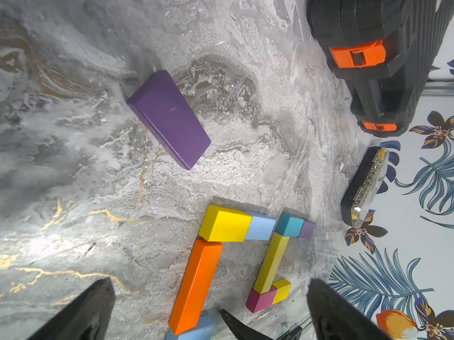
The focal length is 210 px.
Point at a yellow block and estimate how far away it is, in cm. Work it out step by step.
Location: (225, 224)
Opposite edges: (221, 241), (228, 208)
Span in the image = √((228 − 221)² + (241 − 208)²) = 34 px
Physical span ≈ 3.2 cm
Depth = focal length × physical span ÷ span in the image = 210 × 3.2 ÷ 34 = 19.8 cm
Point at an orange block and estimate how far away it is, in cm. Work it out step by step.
Location: (205, 254)
Opposite edges: (179, 334), (209, 242)
Span in the image = √((209 − 179)² + (334 − 242)²) = 97 px
Physical span ≈ 9.4 cm
Depth = focal length × physical span ÷ span in the image = 210 × 9.4 ÷ 97 = 20.4 cm
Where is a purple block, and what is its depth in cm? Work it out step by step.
Location: (158, 103)
Opposite edges: (143, 83), (203, 153)
Span in the image = √((203 − 143)² + (153 − 83)²) = 92 px
Physical span ≈ 6.0 cm
Depth = focal length × physical span ÷ span in the image = 210 × 6.0 ÷ 92 = 13.7 cm
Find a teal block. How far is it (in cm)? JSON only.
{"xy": [289, 225], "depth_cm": 31.1}
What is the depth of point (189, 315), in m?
0.208
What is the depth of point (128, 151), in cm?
13.7
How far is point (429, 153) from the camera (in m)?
0.626
